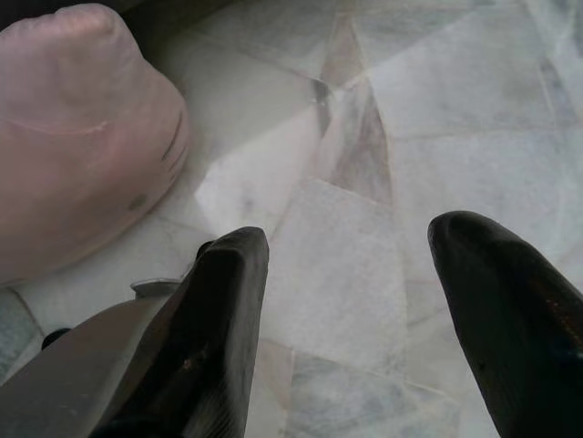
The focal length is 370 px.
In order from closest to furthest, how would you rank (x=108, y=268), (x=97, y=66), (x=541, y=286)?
(x=541, y=286) → (x=97, y=66) → (x=108, y=268)

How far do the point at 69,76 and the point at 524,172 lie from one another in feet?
2.357

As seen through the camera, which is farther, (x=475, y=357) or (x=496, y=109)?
(x=496, y=109)

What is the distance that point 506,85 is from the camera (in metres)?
0.671

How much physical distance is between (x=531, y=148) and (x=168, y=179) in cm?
64.4

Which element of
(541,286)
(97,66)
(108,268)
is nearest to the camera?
(541,286)

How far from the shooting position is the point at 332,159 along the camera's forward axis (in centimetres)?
64.9

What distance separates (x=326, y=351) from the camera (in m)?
0.635

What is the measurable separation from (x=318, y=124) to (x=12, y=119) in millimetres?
442

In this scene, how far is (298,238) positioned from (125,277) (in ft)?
0.978

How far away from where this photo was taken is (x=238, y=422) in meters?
0.072

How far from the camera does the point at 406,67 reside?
66.0 centimetres

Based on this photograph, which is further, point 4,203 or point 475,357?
point 4,203

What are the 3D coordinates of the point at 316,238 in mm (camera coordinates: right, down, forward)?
(43, 45, 635)

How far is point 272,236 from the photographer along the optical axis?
628mm

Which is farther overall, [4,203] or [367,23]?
[367,23]

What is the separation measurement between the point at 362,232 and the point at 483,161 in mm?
259

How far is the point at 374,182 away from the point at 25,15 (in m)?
0.517

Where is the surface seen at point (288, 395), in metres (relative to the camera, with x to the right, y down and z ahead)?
(-0.006, 0.317, 0.631)

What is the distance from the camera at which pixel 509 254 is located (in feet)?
0.231

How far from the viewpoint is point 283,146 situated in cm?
63.3

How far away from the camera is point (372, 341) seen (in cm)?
64.0

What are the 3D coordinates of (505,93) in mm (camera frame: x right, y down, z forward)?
(393, -219, 670)
